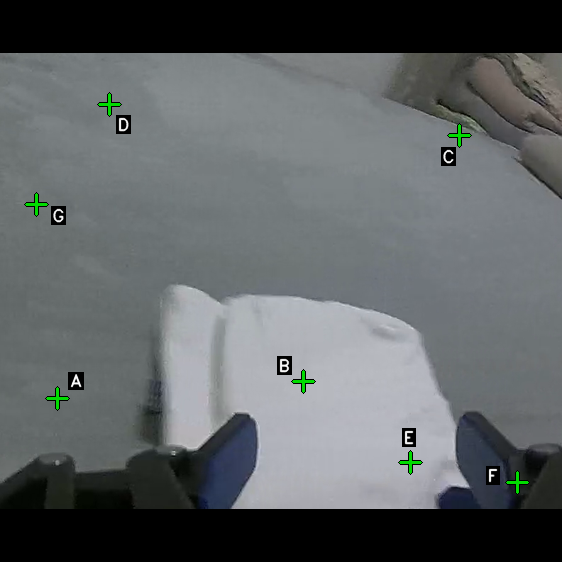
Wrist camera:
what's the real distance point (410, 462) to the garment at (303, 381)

about 7.4 cm

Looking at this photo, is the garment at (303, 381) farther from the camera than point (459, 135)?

no

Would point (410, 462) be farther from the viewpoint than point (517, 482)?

yes

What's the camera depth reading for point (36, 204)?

about 39.7 cm

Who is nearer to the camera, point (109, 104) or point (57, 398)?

point (57, 398)

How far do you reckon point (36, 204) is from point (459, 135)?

about 133.6 cm

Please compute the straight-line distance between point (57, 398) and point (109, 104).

about 51.1 cm

